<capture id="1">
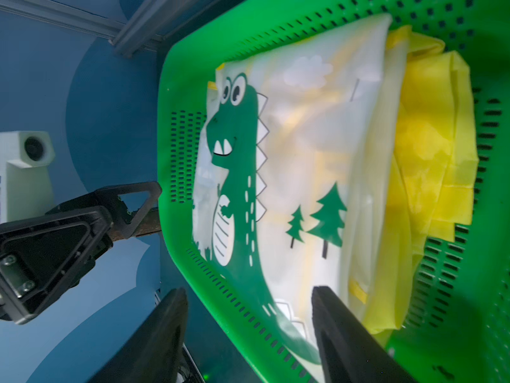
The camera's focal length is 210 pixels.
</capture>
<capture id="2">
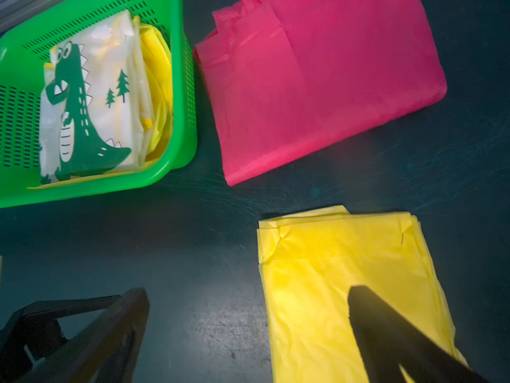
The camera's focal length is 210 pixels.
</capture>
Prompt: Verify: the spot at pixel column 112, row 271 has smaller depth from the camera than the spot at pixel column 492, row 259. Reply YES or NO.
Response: NO

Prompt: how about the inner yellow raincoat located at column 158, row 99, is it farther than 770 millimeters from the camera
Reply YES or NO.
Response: NO

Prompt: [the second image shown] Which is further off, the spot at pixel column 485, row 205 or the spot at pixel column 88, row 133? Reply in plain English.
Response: I think the spot at pixel column 88, row 133.

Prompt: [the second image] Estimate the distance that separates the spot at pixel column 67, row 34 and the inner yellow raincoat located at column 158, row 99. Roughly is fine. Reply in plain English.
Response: Estimated: 192 millimeters.

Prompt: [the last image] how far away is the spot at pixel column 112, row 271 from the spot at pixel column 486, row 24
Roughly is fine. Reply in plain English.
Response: 599 millimeters

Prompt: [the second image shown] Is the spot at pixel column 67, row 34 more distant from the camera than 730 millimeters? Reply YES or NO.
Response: NO

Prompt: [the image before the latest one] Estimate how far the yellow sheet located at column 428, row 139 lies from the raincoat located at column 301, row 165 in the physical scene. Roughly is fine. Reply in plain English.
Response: I get 79 millimeters.

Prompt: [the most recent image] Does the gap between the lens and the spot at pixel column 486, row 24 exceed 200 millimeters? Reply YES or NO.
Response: YES

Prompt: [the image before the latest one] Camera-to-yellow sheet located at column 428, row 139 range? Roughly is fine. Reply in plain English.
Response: The camera is 141 millimeters from the yellow sheet located at column 428, row 139.

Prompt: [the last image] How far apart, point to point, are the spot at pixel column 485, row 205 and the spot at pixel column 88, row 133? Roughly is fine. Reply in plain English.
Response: Close to 495 millimeters.

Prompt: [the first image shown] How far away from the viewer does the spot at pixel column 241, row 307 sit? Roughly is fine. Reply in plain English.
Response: It's about 217 millimeters away.

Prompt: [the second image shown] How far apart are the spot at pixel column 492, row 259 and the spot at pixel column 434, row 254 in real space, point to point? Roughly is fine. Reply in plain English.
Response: About 49 millimeters apart.

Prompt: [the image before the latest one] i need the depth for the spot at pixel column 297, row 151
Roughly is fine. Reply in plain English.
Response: About 152 millimeters.

